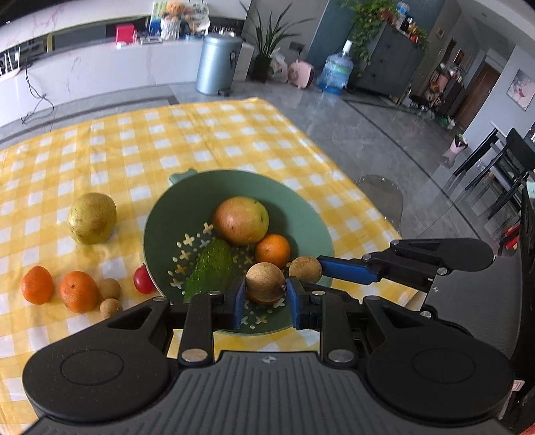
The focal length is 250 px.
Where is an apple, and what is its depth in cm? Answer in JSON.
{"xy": [241, 225], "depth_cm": 27.5}
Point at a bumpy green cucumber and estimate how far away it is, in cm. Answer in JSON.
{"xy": [209, 264], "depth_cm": 21.4}
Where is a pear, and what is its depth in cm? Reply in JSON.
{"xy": [92, 218], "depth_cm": 22.7}
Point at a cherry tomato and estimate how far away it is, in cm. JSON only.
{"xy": [143, 283], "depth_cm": 23.8}
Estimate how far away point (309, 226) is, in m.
0.296
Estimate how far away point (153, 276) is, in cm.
18.9
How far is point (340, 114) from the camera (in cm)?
183.3
